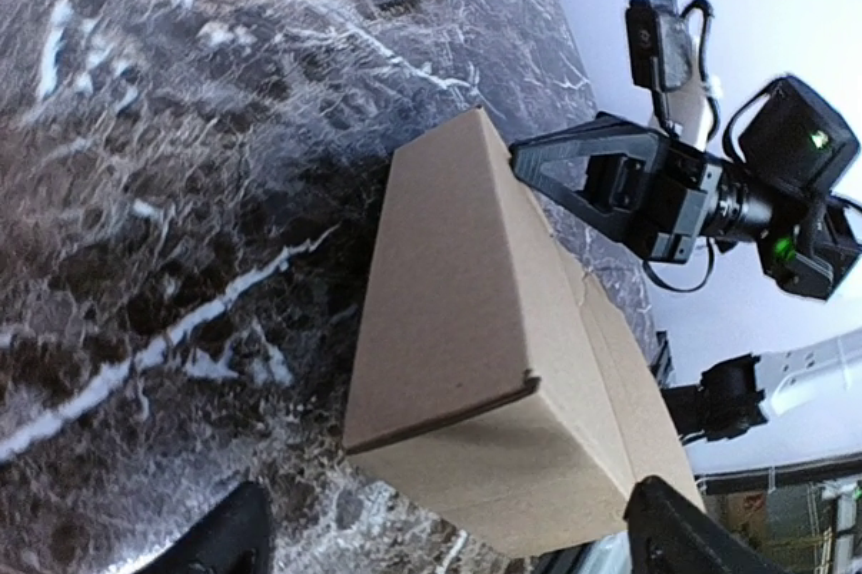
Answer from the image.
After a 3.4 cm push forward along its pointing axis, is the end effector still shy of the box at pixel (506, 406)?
No

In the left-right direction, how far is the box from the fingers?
1.1 cm to the right

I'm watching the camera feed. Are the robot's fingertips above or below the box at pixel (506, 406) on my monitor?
Below

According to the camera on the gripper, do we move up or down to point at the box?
Up

